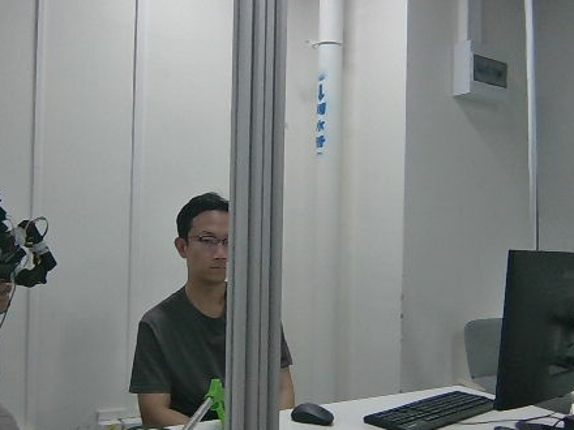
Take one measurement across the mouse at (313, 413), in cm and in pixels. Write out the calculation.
True size ≈ 9.9 cm
Endpoints: (293, 410), (333, 416)
Apparent size = √((333 − 293)² + (416 − 410)²) = 40 px
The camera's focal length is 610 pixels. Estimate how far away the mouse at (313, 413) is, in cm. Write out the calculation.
Depth = focal length × true size ÷ apparent size = 610 × 9.9 ÷ 40 = 151.0 cm
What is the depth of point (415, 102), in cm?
260.7
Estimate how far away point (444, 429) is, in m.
1.46
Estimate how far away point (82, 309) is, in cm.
254.4
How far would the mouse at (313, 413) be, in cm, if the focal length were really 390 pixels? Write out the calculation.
Depth = focal length × true size ÷ apparent size = 390 × 9.9 ÷ 40 = 96.5 cm
